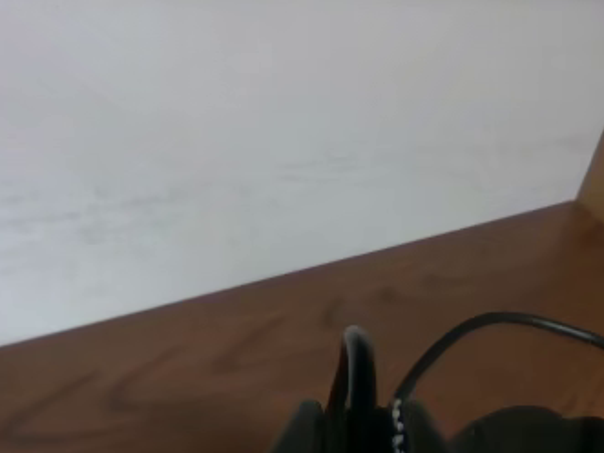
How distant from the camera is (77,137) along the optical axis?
52.2cm

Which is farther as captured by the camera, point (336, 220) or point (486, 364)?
point (336, 220)

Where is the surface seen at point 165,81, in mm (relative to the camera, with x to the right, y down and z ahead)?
(-117, -126, 528)

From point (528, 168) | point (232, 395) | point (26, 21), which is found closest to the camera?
point (26, 21)

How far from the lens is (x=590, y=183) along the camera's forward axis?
0.956 metres

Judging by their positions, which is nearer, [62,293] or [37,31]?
[37,31]

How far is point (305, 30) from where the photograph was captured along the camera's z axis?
0.563 m

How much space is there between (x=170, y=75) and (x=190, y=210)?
0.485ft

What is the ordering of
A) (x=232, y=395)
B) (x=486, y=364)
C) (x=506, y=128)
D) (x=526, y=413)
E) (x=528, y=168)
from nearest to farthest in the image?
1. (x=526, y=413)
2. (x=232, y=395)
3. (x=486, y=364)
4. (x=506, y=128)
5. (x=528, y=168)

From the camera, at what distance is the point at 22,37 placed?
0.459m

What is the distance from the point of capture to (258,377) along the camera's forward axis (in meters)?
0.612

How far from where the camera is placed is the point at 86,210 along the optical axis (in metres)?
0.567

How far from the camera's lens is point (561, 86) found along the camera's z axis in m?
0.799

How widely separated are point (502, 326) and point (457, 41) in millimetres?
346

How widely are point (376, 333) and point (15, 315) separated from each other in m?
0.371

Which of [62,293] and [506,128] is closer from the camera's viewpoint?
[62,293]

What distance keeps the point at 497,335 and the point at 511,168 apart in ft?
0.900

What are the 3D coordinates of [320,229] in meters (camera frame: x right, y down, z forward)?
(0.024, 0.003, 0.729)

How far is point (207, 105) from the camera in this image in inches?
22.08

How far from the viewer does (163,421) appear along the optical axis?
0.559 metres

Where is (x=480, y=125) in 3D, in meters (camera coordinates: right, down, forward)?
(0.236, -0.133, 0.760)

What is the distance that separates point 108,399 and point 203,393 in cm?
8.6

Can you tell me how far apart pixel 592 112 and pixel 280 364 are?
2.017 ft
